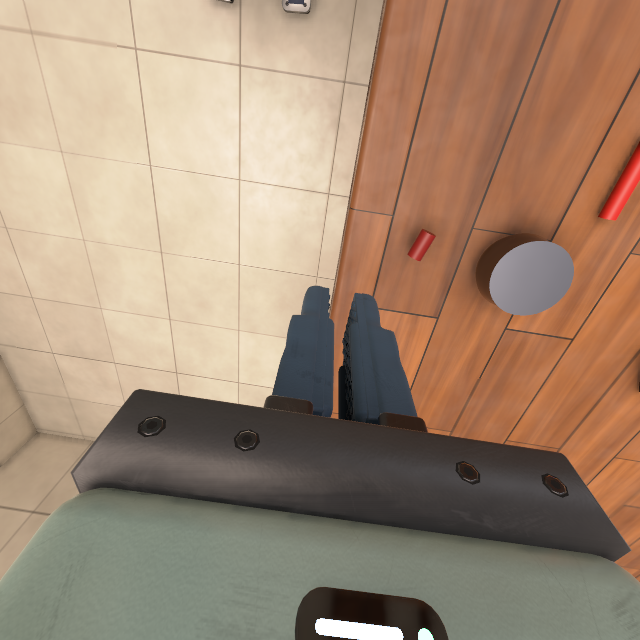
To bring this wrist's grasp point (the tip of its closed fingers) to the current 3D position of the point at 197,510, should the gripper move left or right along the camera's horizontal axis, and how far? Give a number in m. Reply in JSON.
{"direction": "left", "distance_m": 0.027}

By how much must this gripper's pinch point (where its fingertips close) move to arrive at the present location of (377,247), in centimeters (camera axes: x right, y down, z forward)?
(6.0, -8.4, 21.9)

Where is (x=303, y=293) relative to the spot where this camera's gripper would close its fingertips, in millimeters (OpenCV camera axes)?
(-73, -102, 1078)

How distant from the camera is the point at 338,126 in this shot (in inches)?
37.13

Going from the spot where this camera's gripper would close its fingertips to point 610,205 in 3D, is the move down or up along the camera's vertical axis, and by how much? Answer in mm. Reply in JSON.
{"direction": "up", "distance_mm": 114}

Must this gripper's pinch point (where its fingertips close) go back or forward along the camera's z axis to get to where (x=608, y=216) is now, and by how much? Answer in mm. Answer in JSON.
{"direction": "forward", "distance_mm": 169}

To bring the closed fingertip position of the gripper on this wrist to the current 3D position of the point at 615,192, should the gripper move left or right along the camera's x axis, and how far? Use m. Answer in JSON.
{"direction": "right", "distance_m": 0.289}

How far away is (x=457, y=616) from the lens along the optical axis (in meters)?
0.041

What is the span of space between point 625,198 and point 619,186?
0.013m

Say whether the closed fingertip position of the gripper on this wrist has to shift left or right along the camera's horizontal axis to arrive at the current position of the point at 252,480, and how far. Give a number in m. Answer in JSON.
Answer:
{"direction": "left", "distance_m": 0.020}

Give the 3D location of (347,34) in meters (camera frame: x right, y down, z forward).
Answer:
(0.073, -0.763, 0.837)

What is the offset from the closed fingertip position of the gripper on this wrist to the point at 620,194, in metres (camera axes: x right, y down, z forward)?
(0.291, -0.122, 0.158)

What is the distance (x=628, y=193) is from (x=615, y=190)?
0.035ft

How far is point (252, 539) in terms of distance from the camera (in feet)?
0.147

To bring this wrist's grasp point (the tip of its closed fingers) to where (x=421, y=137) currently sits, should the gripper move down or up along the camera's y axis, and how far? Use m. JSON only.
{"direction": "up", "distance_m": 0.180}

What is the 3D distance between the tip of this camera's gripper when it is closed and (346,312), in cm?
26.7

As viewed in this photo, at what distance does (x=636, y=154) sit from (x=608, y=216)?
0.186 ft

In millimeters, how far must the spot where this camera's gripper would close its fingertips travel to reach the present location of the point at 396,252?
247

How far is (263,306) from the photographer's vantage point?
1.276 m

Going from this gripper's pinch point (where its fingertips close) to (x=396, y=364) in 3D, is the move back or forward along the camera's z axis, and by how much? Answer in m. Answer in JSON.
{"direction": "back", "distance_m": 0.050}
